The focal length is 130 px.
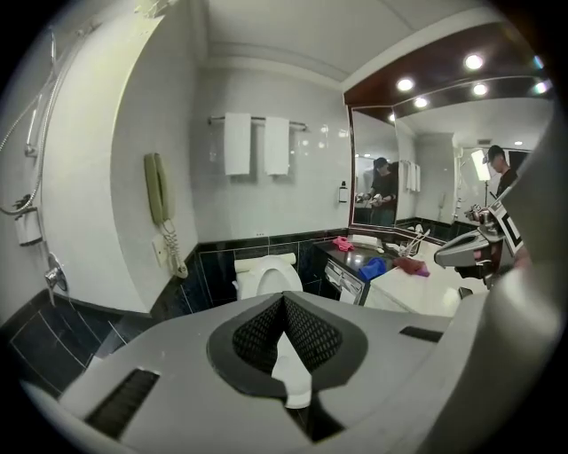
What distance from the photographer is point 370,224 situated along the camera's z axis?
39.71 inches

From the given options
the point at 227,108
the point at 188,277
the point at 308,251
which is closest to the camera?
the point at 188,277

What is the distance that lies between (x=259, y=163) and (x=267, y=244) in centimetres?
52.9

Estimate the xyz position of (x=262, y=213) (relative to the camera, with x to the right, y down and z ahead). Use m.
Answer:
(-0.122, -0.081, 0.852)

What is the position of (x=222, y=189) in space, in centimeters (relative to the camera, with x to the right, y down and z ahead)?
(-35.0, -21.7, 74.6)

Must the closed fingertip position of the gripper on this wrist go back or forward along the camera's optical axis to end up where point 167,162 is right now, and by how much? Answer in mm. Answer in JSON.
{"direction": "forward", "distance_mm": 224}

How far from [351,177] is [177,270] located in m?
1.253

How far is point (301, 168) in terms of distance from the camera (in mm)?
860

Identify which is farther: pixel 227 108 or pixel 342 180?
pixel 342 180

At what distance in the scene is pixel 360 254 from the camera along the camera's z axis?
31.26 inches

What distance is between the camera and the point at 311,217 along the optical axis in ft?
3.177

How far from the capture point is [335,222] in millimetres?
1043

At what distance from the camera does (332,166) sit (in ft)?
3.035

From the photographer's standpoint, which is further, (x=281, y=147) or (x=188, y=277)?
(x=281, y=147)

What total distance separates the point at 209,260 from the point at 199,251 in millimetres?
94

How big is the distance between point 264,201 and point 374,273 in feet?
2.421

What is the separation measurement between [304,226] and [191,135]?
0.953 m

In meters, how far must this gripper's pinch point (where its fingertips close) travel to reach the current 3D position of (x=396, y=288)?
0.642

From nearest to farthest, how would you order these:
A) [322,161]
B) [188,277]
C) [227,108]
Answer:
[188,277], [227,108], [322,161]

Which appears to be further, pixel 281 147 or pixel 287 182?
pixel 287 182

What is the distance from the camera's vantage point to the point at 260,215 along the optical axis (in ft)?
2.792

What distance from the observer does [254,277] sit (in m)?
0.675

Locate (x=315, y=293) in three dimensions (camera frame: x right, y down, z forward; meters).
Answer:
(0.325, 0.649, 1.171)

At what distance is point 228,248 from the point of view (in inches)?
32.94

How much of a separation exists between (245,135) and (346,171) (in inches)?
31.31

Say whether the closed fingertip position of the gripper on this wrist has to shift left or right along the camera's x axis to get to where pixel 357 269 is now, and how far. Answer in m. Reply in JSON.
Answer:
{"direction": "right", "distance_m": 0.401}

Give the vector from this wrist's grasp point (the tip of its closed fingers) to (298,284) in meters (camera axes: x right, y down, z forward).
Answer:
(0.094, 0.290, 0.636)
